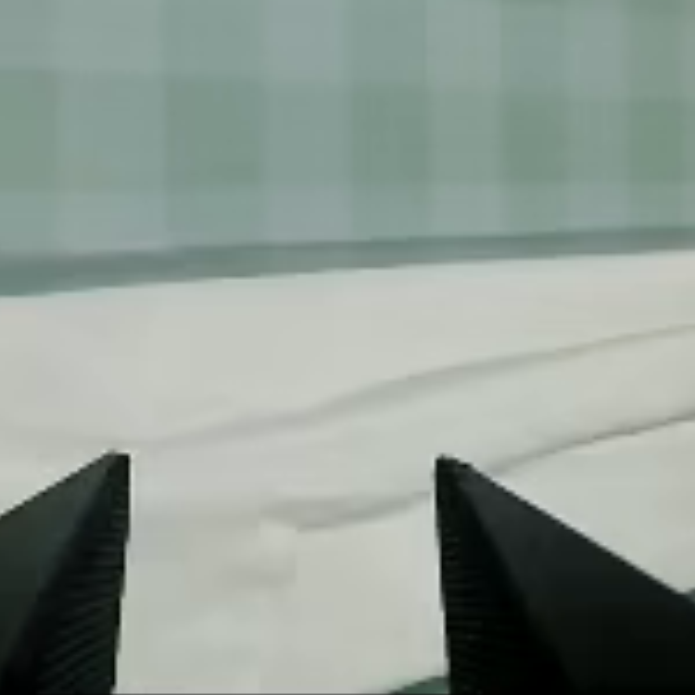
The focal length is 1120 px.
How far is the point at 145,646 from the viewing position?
37.2 centimetres

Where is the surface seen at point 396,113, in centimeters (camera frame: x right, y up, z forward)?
(1.8, 8.9, 42.0)

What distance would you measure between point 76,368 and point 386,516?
0.456 feet

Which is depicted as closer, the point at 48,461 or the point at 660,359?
the point at 48,461

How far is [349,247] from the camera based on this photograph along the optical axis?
412 millimetres

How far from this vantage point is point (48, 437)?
349 millimetres

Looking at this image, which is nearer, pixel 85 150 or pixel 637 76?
pixel 85 150

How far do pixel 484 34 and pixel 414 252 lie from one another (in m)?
0.093

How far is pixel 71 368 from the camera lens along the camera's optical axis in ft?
1.158

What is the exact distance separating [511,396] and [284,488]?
0.371ft

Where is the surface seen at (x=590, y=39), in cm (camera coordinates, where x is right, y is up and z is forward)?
(10.4, 13.2, 47.7)

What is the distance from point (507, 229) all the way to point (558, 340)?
0.179 ft

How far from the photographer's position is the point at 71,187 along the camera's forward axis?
0.348m

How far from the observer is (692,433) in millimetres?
524

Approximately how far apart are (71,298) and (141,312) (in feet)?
0.081

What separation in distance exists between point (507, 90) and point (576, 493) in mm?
173

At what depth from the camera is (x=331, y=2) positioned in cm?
40.0

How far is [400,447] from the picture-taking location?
1.414 feet

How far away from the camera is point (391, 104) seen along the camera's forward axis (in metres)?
0.419

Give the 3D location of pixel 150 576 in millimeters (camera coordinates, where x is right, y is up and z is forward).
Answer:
(-66, -77, 372)
